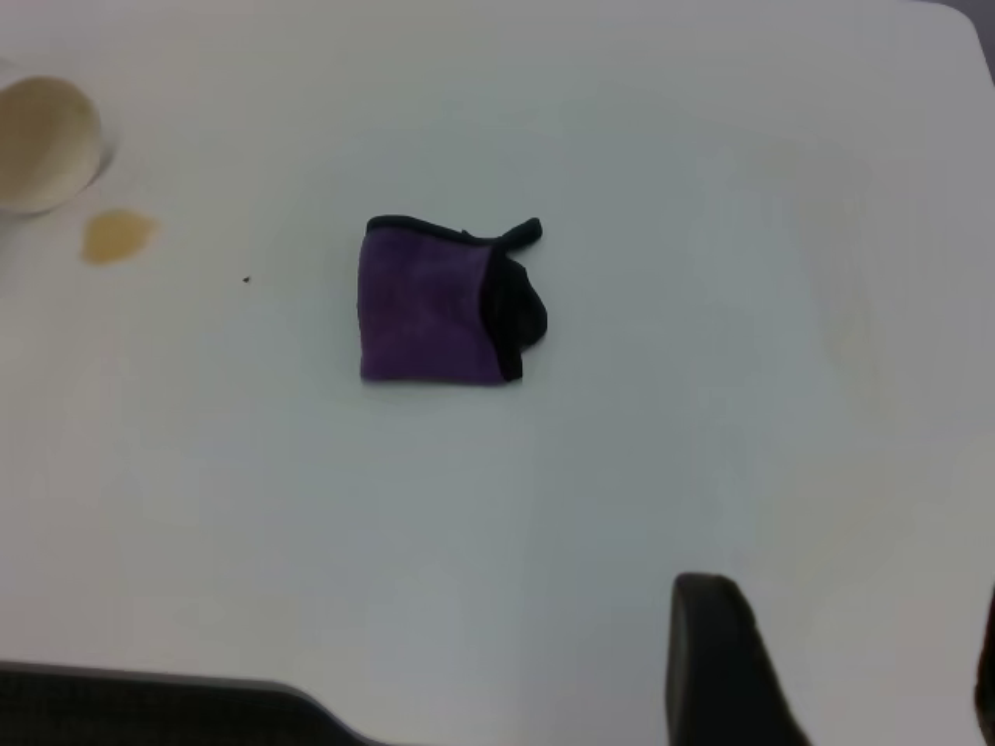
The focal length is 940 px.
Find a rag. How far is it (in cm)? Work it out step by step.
Position in the image: (437, 302)
Opposite edges: (357, 298), (541, 303)
Span in pixels = √((541 − 357)² + (303 − 298)²) = 184 px
Physical span ≈ 11.1 cm
Distance = focal length × physical span ÷ span in pixels = 940 × 11.1 ÷ 184 = 56.7 cm
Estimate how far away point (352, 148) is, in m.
0.66
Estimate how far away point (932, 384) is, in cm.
56.9
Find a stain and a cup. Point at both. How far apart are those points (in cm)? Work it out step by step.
Stain: pixel (115, 233), depth ≈ 60.7 cm
Cup: pixel (41, 139), depth ≈ 62.0 cm
Difference in the image plane ≈ 8.3 cm
Depth difference = 62.0 − 60.7 = 1.3 cm
Straight-line distance = √(difference in the image plane² + depth difference²) = √(8.3² + 1.3²) = 8.4 cm
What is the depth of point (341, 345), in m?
0.57
